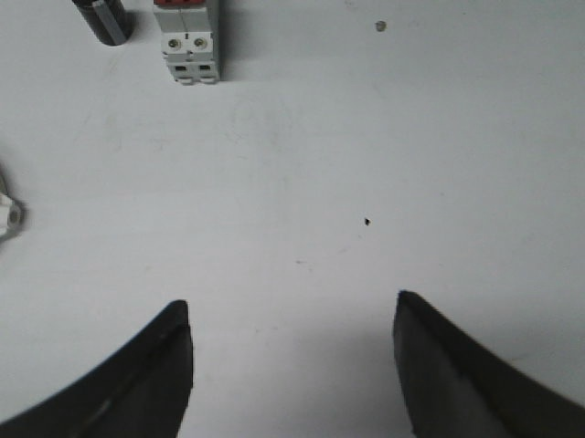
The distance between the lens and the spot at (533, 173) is 34.7 centimetres.
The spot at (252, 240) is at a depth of 32.8 centimetres.
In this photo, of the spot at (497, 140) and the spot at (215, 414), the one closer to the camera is the spot at (215, 414).
